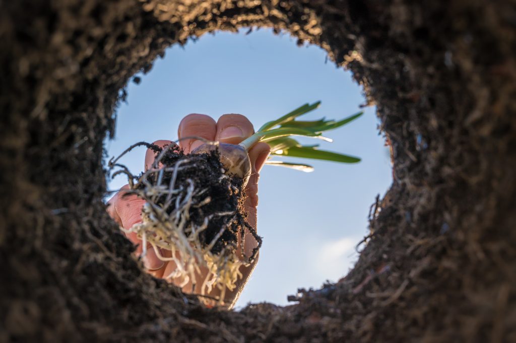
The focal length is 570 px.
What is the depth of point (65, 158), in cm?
15.5
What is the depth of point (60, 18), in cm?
13.5
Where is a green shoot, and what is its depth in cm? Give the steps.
Pixel: (302, 129)
Edge pixels: (240, 143), (359, 157)
Apparent size = sqrt((359 - 240)^2 + (157 - 143)^2) = 120 px
Physical size: about 6.1 cm
Depth = focal length * physical size / apparent size = 570 * 6.1 / 120 = 29.0 cm
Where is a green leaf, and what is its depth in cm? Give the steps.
Pixel: (317, 154)
Edge pixels: (275, 152), (360, 159)
Apparent size = sqrt((360 - 275)^2 + (159 - 152)^2) = 85 px
Physical size: about 4.1 cm
Depth = focal length * physical size / apparent size = 570 * 4.1 / 85 = 27.5 cm
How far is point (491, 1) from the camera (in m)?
0.13
